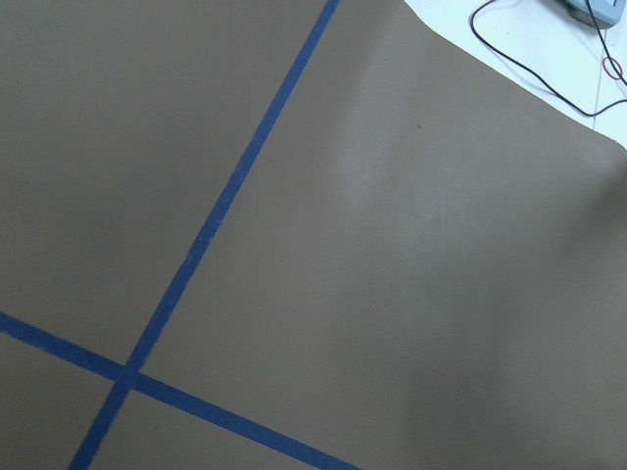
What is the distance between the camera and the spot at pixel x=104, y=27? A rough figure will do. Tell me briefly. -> That's 13 inches.
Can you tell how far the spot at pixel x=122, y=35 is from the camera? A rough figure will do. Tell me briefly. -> Estimated at 13 inches.
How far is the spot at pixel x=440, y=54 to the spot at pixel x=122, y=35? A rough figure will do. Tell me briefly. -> Somewhere around 11 inches.
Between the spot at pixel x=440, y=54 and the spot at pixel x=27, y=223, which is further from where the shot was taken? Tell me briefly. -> Farther: the spot at pixel x=440, y=54
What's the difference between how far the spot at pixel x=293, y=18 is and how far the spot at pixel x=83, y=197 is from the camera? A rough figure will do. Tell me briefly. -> It's 4 inches deeper.
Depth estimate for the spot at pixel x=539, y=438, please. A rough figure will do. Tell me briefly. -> Looks like 14 inches.
